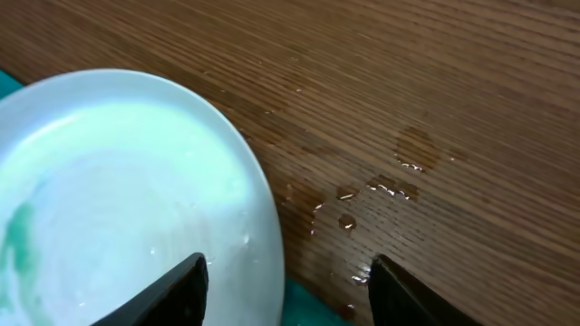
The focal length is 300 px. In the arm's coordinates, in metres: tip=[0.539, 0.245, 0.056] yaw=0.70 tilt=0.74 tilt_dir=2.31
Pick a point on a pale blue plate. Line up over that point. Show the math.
Pale blue plate: pixel (118, 199)
Where the gripper would land: (290, 265)
Gap right in the image ~ -0.091 m
Gap up in the image ~ 0.032 m
Image right, in the arm's axes = (cos(yaw), sin(yaw)) = (cos(0.70), sin(0.70)) = (0.765, 0.644)
Image up, in the arm's axes = (-sin(yaw), cos(yaw)) = (-0.644, 0.765)
Move = gap right * image right + gap up * image up = -0.091 * (0.765, 0.644) + 0.032 * (-0.644, 0.765) = (-0.090, -0.034) m
Target = tip + move = (0.539, 0.245) + (-0.090, -0.034) = (0.449, 0.211) m
Length of the move = sqrt((-0.090)**2 + (-0.034)**2) = 0.096 m
Lined up to begin with (within 0.02 m)? 0.096 >= 0.02, so no
